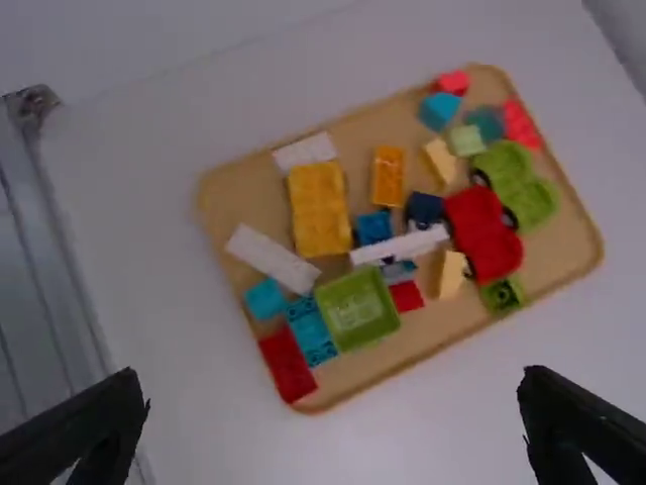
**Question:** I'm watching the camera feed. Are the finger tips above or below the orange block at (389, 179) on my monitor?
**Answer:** Below

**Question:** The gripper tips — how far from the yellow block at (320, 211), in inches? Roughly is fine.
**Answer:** Roughly 12 inches

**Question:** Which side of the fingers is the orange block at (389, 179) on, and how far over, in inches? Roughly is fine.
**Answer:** Right: 2 inches

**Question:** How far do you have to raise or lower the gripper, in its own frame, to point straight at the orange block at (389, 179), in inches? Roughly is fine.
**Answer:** Down: 2 inches

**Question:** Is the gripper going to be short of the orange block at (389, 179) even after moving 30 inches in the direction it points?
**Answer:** No

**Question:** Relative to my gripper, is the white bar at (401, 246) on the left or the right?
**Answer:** Right

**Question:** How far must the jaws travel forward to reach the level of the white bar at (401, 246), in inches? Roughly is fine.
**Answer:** Roughly 11 inches

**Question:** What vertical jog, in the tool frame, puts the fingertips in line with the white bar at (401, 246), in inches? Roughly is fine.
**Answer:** Down: 4 inches

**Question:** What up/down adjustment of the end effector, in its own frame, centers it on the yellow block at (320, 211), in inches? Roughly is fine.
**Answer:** Down: 3 inches

